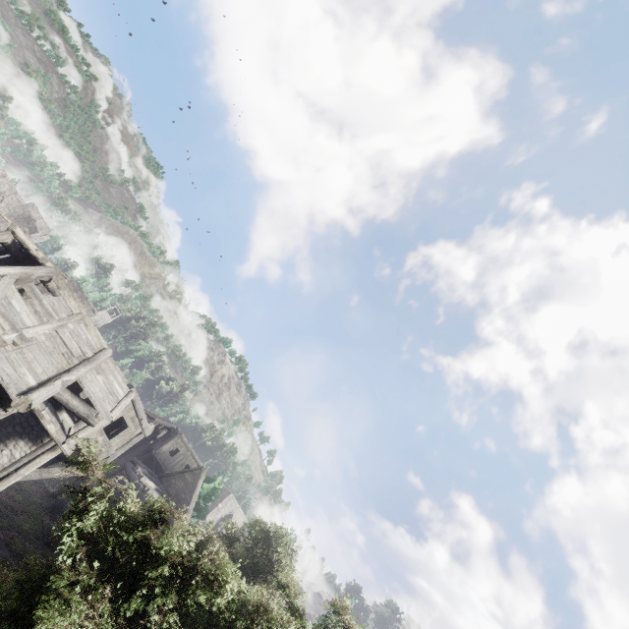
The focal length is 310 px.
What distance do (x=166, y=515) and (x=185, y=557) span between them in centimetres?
102

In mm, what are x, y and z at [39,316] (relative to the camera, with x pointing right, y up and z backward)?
(-11102, -99, -12711)

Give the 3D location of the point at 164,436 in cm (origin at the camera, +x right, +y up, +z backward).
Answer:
(-1658, -1353, -3478)

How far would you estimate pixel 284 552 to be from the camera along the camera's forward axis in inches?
555

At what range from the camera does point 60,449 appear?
12.8 metres

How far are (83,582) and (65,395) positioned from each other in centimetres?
903

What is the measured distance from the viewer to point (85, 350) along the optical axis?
46.8 ft

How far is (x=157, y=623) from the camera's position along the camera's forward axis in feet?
23.3

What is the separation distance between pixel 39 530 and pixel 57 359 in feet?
46.6

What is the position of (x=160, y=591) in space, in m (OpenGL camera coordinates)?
(-3.43, -6.16, -7.01)

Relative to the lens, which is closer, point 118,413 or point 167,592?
point 167,592

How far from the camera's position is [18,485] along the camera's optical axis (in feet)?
72.5

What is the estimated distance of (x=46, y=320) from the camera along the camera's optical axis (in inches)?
511

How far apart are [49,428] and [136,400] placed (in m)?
4.07

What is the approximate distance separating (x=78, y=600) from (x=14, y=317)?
9982 millimetres

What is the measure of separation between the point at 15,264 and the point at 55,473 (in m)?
11.6

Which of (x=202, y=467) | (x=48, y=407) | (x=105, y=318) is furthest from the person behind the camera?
(x=105, y=318)

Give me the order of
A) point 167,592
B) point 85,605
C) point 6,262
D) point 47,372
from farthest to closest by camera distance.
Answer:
point 6,262 > point 47,372 > point 167,592 > point 85,605

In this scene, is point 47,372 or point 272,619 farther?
point 47,372

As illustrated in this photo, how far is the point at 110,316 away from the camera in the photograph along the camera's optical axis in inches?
3145

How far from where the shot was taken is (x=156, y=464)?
34094 mm

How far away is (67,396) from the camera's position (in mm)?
12992

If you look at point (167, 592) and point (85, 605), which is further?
point (167, 592)
